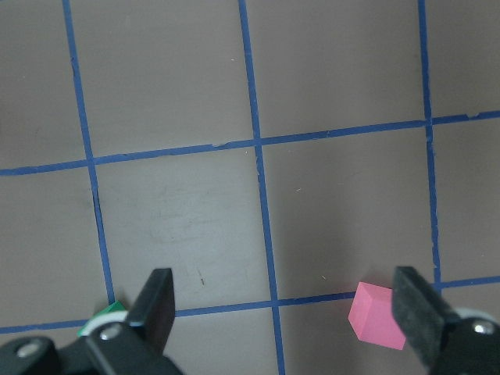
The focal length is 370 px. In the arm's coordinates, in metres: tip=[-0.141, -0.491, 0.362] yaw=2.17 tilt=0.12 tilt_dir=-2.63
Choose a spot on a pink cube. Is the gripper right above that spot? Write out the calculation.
Pink cube: at (372, 320)
Spot straight below the gripper: (268, 192)
Gap right in the image ≈ 0.132 m
Gap up in the image ≈ -0.163 m
Image right, in the arm's axes = (cos(yaw), sin(yaw)) = (cos(2.17), sin(2.17)) = (-0.564, 0.826)
Image up, in the arm's axes = (-sin(yaw), cos(yaw)) = (-0.826, -0.564)
Move = gap right · image right + gap up · image up = 0.132 · (-0.564, 0.826) + (-0.163) · (-0.826, -0.564) = (0.060, 0.201) m
Goal = tip + move = (-0.141, -0.491) + (0.060, 0.201) = (-0.081, -0.290) m
Length of the move = √(0.060² + 0.201²) = 0.210 m
Lined up (within 0.02 m)? 0.210 ≥ 0.02, so no
